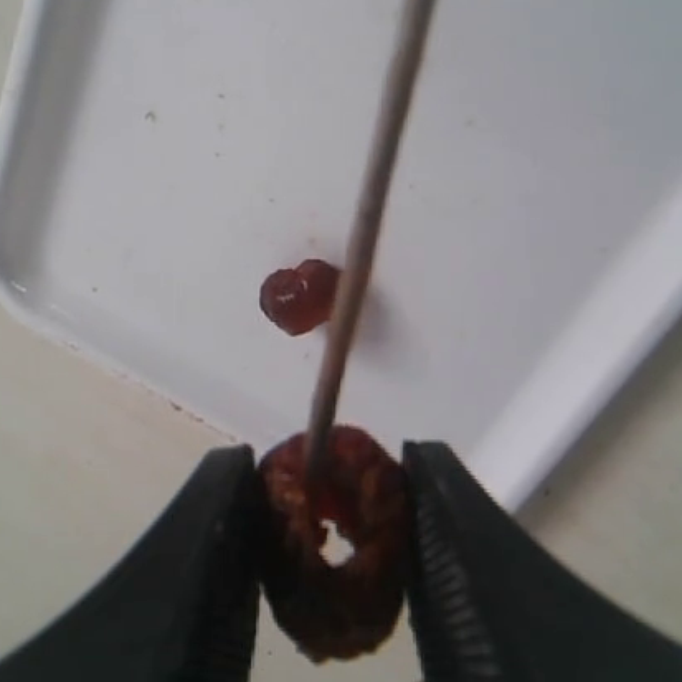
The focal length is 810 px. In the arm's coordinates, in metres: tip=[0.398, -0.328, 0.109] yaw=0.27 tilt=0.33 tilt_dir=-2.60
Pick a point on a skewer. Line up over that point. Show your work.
Skewer: pixel (380, 177)
Spot straight below the gripper: (327, 505)
Error right in the image ≈ -0.021 m (measured in the arm's xy plane; from this camera angle, the point appears right of the landing spot)
Error up in the image ≈ 0.013 m
Image right, in the arm's axes = (cos(yaw), sin(yaw)) = (cos(0.27), sin(0.27)) = (0.964, 0.267)
Image up, in the arm's axes = (-sin(yaw), cos(yaw)) = (-0.267, 0.964)
Move = error right × image right + error up × image up = -0.021 × (0.964, 0.267) + 0.013 × (-0.267, 0.964) = (-0.024, 0.007) m
Target = tip + move = (0.398, -0.328) + (-0.024, 0.007) = (0.374, -0.321) m
Distance to move = √((-0.024)² + 0.007²) = 0.025 m
Lined up already (within 0.02 m)? 0.025 ≥ 0.02, so no
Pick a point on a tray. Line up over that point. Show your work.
Tray: pixel (567, 127)
Spot straight below the gripper: (327, 505)
Error right in the image ≈ 0.024 m
Error up in the image ≈ 0.029 m
Image right, in the arm's axes = (cos(yaw), sin(yaw)) = (cos(0.27), sin(0.27)) = (0.964, 0.267)
Image up, in the arm's axes = (-sin(yaw), cos(yaw)) = (-0.267, 0.964)
Move = error right × image right + error up × image up = 0.024 × (0.964, 0.267) + 0.029 × (-0.267, 0.964) = (0.015, 0.034) m
Target = tip + move = (0.398, -0.328) + (0.015, 0.034) = (0.413, -0.294) m
Distance to move = √(0.015² + 0.034²) = 0.037 m
Lined up already (within 0.02 m)? 0.037 ≥ 0.02, so no
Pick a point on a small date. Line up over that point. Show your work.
Small date: pixel (298, 298)
Spot straight below the gripper: (327, 505)
Error right in the image ≈ -0.041 m
Error up in the image ≈ -0.020 m (measured in the arm's xy plane; from this camera angle, the point appears above the landing spot)
Image right, in the arm's axes = (cos(yaw), sin(yaw)) = (cos(0.27), sin(0.27)) = (0.964, 0.267)
Image up, in the arm's axes = (-sin(yaw), cos(yaw)) = (-0.267, 0.964)
Move = error right × image right + error up × image up = -0.041 × (0.964, 0.267) + (-0.020) × (-0.267, 0.964) = (-0.034, -0.030) m
Target = tip + move = (0.398, -0.328) + (-0.034, -0.030) = (0.364, -0.358) m
Distance to move = √((-0.034)² + (-0.030)²) = 0.045 m
Lined up already (within 0.02 m)? 0.045 ≥ 0.02, so no
